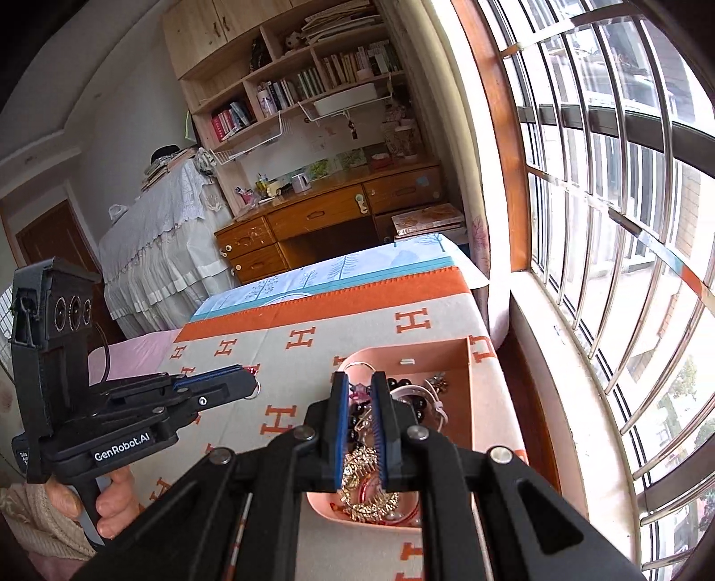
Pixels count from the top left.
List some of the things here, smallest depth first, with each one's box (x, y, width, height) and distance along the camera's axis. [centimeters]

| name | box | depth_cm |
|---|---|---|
| book | [392, 203, 73, 34] | 90.4 |
| wooden desk | [215, 158, 229, 125] | 117.2 |
| wooden bookshelf | [213, 71, 191, 81] | 120.7 |

